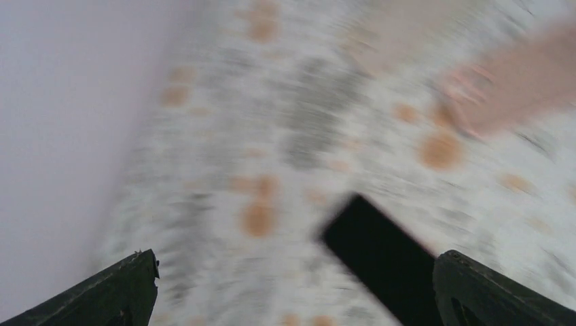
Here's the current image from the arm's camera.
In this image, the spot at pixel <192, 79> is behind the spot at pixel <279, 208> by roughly 121 mm.
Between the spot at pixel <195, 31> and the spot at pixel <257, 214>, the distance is 342 mm.
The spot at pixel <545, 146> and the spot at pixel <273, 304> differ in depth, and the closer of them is the spot at pixel <545, 146>.
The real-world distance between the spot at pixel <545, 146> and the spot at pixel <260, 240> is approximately 300 mm.
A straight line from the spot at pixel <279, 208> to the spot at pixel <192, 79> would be 269 mm long.
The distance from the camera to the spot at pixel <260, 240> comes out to 355 mm.
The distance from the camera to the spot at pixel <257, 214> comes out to 366 mm.
